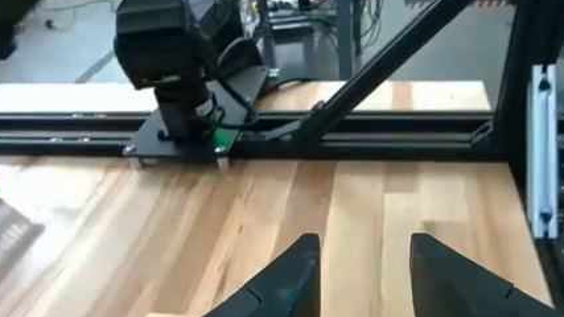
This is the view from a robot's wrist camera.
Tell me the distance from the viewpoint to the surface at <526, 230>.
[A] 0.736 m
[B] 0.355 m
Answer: B
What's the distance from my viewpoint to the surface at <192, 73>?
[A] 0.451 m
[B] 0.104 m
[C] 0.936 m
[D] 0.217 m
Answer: A
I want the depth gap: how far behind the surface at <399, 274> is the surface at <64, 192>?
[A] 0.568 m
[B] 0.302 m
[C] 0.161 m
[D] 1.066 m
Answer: C
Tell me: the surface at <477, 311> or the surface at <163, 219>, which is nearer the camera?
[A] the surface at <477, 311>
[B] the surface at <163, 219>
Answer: A
